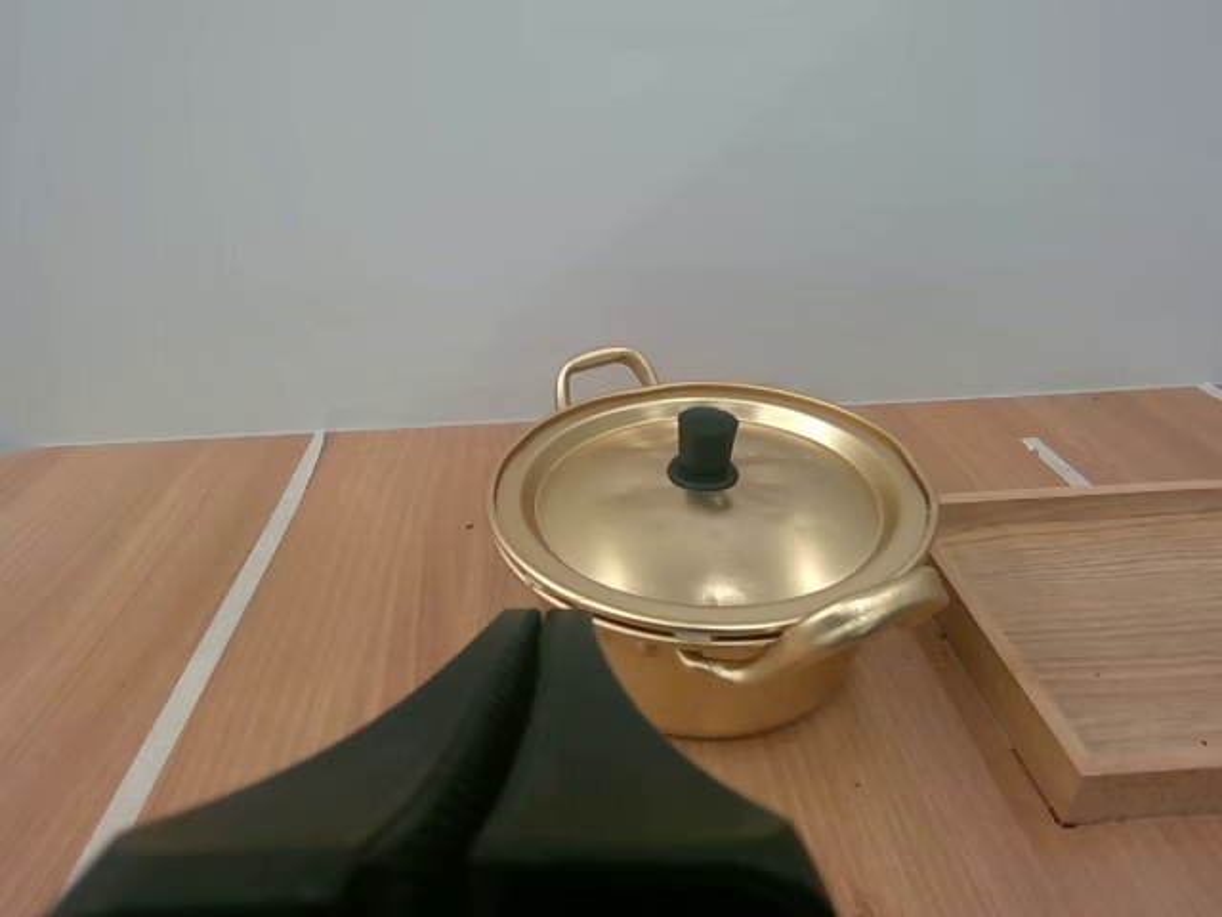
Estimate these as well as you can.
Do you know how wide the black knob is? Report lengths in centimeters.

2.0

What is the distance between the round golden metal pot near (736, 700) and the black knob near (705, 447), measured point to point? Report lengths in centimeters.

8.9

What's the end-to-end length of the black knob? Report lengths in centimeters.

3.2

